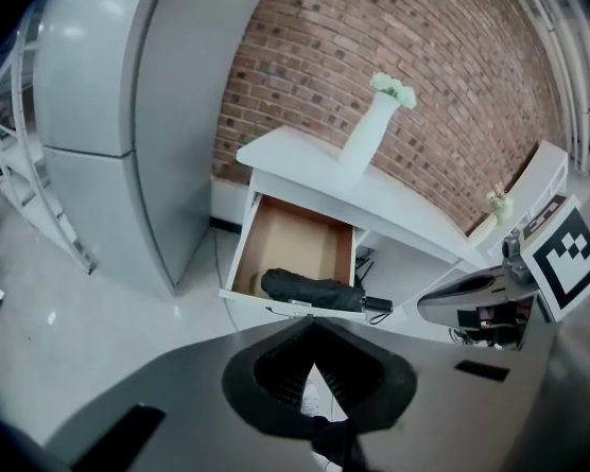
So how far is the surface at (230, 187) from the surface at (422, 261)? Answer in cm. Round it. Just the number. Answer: 112
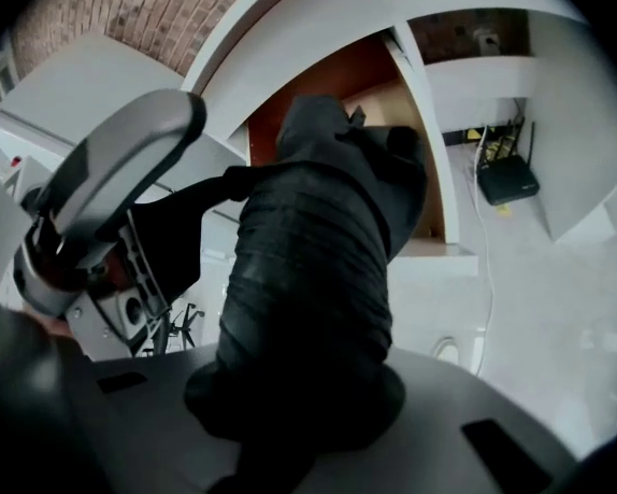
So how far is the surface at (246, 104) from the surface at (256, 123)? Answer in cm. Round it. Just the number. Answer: 12
